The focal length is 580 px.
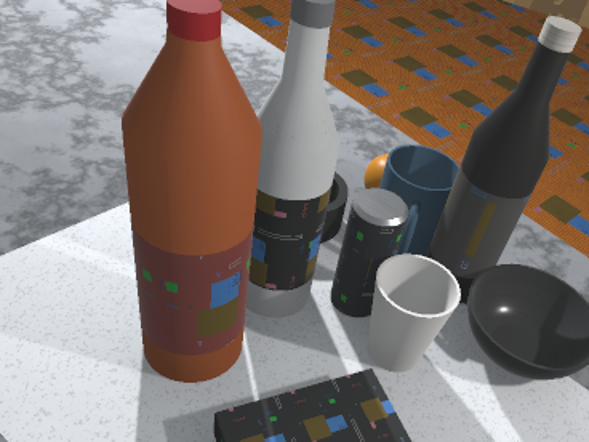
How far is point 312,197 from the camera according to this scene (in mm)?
488

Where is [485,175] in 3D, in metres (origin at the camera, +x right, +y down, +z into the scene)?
(0.178, -0.043, 0.523)

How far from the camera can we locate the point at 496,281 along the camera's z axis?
60.3 cm

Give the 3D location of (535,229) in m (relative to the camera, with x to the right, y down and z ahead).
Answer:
(0.325, 0.011, 0.747)

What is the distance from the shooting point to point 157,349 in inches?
19.46

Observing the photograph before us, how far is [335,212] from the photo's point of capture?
651mm

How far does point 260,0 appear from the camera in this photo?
2.81 metres

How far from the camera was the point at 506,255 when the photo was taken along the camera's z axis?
2.291 ft

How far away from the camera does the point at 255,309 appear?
1.895ft

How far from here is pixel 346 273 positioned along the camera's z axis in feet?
1.82

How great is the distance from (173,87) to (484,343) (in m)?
0.36

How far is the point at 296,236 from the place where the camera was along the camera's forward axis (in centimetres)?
51.1

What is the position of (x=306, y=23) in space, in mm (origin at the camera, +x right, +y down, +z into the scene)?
(10, -136, 413)
